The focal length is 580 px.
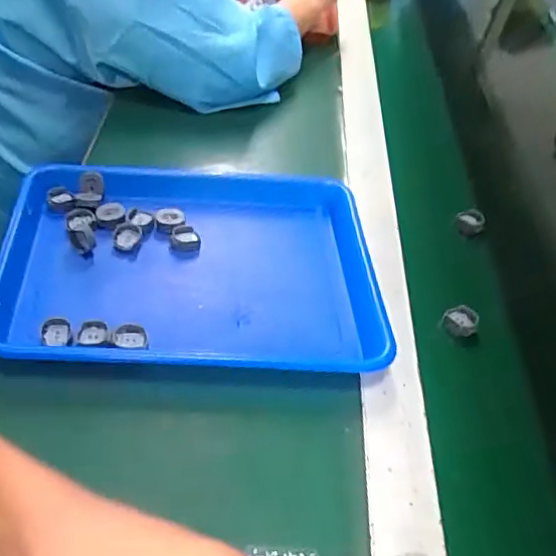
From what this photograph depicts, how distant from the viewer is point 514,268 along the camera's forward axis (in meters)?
1.154

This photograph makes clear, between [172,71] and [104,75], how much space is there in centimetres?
10.9

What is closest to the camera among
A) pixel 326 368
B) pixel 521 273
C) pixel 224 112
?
pixel 326 368

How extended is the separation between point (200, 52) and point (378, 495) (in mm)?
535

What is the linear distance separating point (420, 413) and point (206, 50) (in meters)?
0.482

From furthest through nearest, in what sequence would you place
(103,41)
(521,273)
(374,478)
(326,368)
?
(521,273)
(103,41)
(326,368)
(374,478)

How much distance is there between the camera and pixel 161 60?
27.48 inches

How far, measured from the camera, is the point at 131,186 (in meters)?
0.593

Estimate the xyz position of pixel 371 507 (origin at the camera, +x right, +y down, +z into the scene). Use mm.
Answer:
(63, 158, 401)

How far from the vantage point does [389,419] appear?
0.458 metres

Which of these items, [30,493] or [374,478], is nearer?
[30,493]

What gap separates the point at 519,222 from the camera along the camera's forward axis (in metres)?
1.107

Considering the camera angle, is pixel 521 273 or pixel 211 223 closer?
pixel 211 223

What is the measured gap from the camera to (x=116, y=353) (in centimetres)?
42.6

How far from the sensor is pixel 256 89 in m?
0.750

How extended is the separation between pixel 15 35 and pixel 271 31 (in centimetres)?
32.7

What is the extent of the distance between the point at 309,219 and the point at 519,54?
1450 mm

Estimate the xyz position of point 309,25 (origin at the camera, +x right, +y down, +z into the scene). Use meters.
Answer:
(0.039, -0.366, 0.902)

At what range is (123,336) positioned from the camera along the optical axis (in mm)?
454

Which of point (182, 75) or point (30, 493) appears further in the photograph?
point (182, 75)

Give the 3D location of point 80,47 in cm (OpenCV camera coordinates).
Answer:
(-25.1, -28.9, 73.2)

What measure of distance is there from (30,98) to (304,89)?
375mm

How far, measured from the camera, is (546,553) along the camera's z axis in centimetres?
52.8
